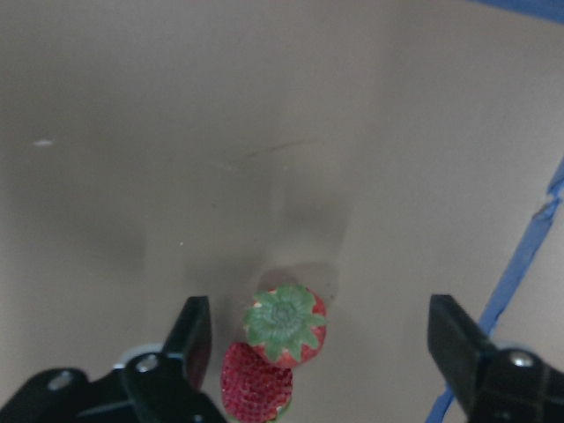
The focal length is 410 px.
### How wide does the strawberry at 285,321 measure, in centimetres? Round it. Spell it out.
three centimetres

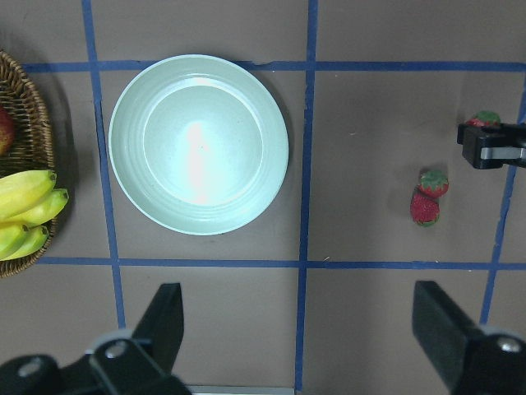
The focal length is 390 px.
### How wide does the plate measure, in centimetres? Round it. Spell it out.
twenty centimetres

